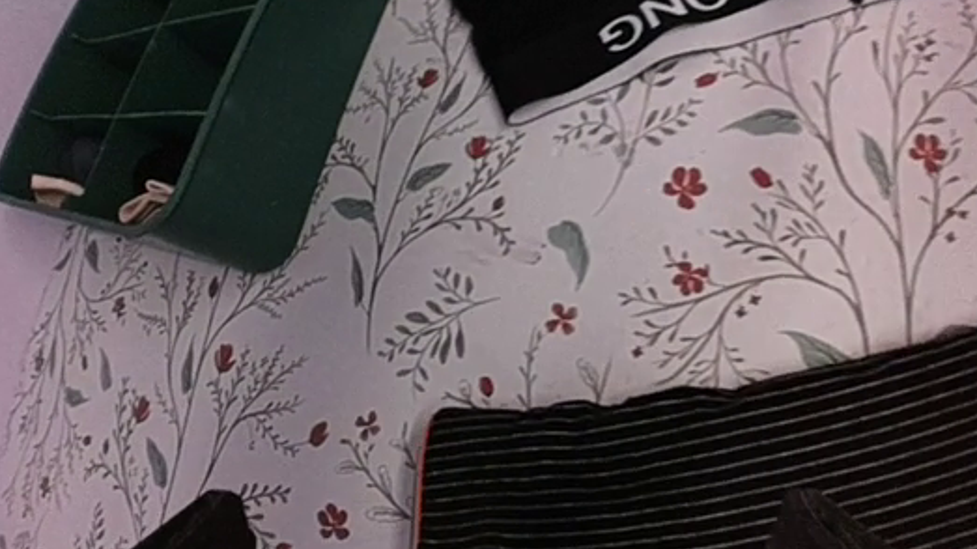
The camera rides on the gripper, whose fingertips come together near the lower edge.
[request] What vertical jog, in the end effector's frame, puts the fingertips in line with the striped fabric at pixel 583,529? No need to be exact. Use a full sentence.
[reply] The up/down offset of the striped fabric at pixel 583,529 from the tool axis, in the gripper's frame, is 89 millimetres down.
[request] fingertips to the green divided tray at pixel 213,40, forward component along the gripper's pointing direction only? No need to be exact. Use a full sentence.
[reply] Looking down the gripper's axis, the fingertips are behind the green divided tray at pixel 213,40 by 262 millimetres.
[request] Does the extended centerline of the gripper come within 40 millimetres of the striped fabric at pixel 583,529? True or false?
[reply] false
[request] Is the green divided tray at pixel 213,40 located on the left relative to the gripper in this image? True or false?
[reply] true
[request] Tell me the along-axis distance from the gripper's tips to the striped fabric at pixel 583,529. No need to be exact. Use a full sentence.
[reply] The striped fabric at pixel 583,529 lies ahead of the gripper tips, along the gripper axis, by 66 millimetres.
